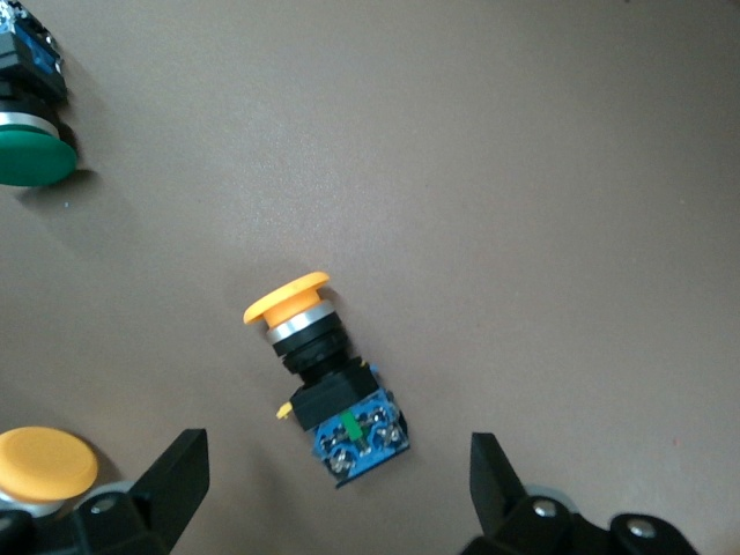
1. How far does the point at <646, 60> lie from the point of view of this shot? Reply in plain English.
The point at <646, 60> sits about 21.3 cm away.
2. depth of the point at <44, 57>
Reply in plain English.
The camera is 18.9 cm from the point at <44, 57>.
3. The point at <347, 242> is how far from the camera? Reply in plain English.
20.4 cm, roughly.
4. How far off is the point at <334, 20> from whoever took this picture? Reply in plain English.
I'd estimate 21.3 cm.
